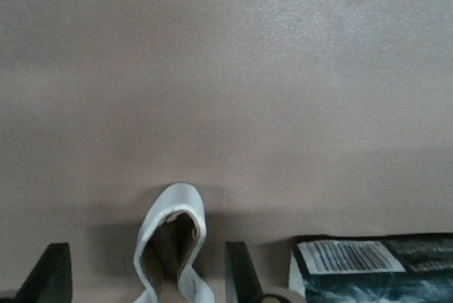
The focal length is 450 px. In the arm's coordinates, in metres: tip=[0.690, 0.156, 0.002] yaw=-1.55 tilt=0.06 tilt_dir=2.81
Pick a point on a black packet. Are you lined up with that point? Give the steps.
Black packet: at (447, 288)
Going straight down, the gripper lands at: (146, 263)
Offset right in the picture ≈ 0.097 m
Offset up in the picture ≈ 0.004 m
Picture right, in the arm's axes = (cos(yaw), sin(yaw)) = (cos(-1.55), sin(-1.55)) = (0.021, -1.000)
Picture up, in the arm's axes = (-sin(yaw), cos(yaw)) = (1.000, 0.021)
Move = offset right × picture right + offset up × picture up = 0.097 × (0.021, -1.000) + 0.004 × (1.000, 0.021) = (0.006, -0.097) m
Target = tip + move = (0.690, 0.156) + (0.006, -0.097) = (0.696, 0.059) m
Length of the move = √(0.006² + (-0.097)²) = 0.097 m
Lined up (within 0.02 m)? 0.097 ≥ 0.02, so no
